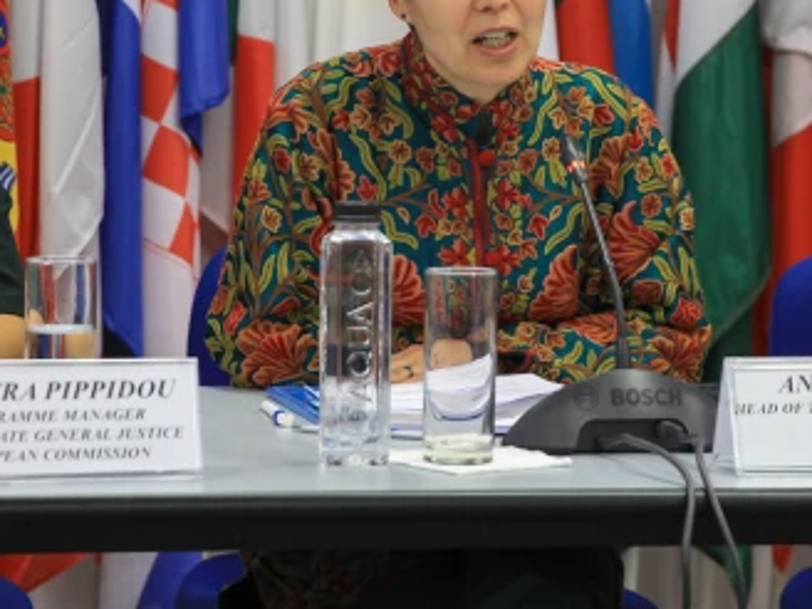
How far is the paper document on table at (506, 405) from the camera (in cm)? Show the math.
Opposite edges: (390, 398), (561, 385)
Real size parallel to the image plane ~ 16.6 cm
Size in pixels = sqrt((561 - 390)**2 + (398 - 385)**2) = 171 px
Focal length ~ 2200 px
Depth = focal length * real size / size in pixels = 2200 * 16.6 / 171 = 213.6 cm
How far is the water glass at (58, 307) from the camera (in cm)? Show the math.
Opposite edges: (62, 256), (62, 359)
Real size parallel to the image plane ~ 9.6 cm
Size in pixels = 359 - 256 = 103 px
Depth = focal length * real size / size in pixels = 2200 * 9.6 / 103 = 205.0 cm
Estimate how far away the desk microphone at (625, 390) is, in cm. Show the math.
Opposite edges: (575, 138), (518, 448)
Real size parallel to the image plane ~ 28.3 cm
Size in pixels = sqrt((575 - 518)**2 + (448 - 138)**2) = 315 px
Depth = focal length * real size / size in pixels = 2200 * 28.3 / 315 = 197.7 cm
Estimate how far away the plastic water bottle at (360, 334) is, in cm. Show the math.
Opposite edges: (356, 201), (353, 465)
Real size parallel to the image plane ~ 23.4 cm
Size in pixels = sqrt((356 - 353)**2 + (465 - 201)**2) = 264 px
Depth = focal length * real size / size in pixels = 2200 * 23.4 / 264 = 195.0 cm
